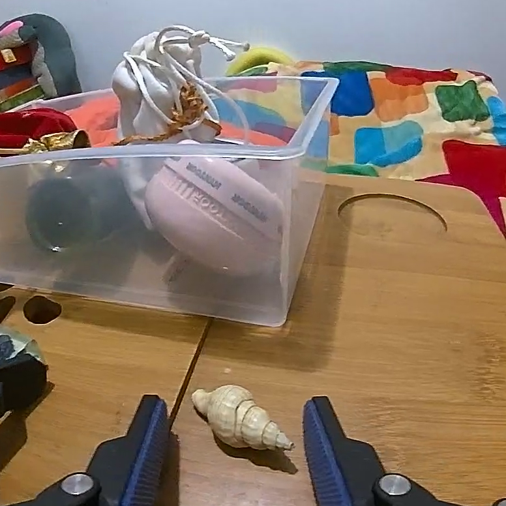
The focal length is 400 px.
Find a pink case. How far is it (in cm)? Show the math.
Pixel: (207, 207)
Opposite edges: (158, 171), (277, 260)
Span in pixels = √((277 - 158)² + (260 - 171)²) = 149 px
Actual span ≈ 5.0 cm
Depth = focal length × actual span / span in pixels = 400 × 5.0 / 149 = 13.4 cm
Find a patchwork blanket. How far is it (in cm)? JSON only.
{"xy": [443, 127], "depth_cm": 55.2}
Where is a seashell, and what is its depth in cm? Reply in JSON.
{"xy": [229, 410], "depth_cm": 12.0}
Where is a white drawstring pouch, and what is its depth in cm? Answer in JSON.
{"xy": [164, 60], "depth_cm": 16.2}
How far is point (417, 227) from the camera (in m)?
0.220
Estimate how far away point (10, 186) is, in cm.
14.7
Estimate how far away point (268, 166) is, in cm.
11.1
